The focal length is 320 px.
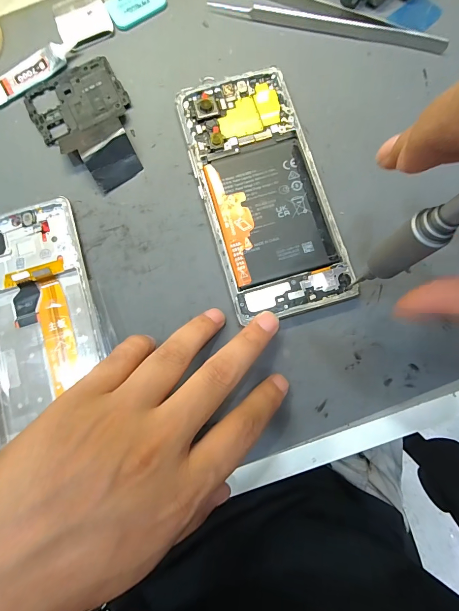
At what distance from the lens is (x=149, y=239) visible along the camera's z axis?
19.8 cm

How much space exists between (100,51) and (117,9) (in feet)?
0.116

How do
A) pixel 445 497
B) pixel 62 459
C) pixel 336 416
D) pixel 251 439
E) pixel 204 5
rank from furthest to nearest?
pixel 445 497 → pixel 204 5 → pixel 336 416 → pixel 251 439 → pixel 62 459

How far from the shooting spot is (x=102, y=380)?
138mm

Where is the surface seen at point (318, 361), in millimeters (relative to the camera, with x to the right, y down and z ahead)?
(51, 32, 182)

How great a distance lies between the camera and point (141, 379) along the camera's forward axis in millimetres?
139

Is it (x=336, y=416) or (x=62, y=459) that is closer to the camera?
(x=62, y=459)

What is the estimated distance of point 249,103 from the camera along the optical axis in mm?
204

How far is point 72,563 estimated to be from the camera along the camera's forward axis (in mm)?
105

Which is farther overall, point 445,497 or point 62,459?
point 445,497

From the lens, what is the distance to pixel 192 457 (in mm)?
132

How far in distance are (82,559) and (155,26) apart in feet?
1.001

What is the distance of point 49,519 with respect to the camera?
0.346ft

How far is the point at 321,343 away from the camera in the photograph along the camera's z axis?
0.183 meters

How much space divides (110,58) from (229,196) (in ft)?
0.439

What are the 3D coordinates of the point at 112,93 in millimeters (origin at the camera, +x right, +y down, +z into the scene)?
(-79, -143, 212)

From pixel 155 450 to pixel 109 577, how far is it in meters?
0.043

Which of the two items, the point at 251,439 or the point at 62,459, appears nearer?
the point at 62,459

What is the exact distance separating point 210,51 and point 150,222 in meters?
0.130

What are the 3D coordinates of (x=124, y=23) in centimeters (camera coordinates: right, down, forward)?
(-7.4, -19.8, 22.2)

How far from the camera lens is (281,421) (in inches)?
6.99

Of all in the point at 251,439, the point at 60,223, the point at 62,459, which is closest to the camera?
the point at 62,459

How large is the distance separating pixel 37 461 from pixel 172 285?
11.1 centimetres
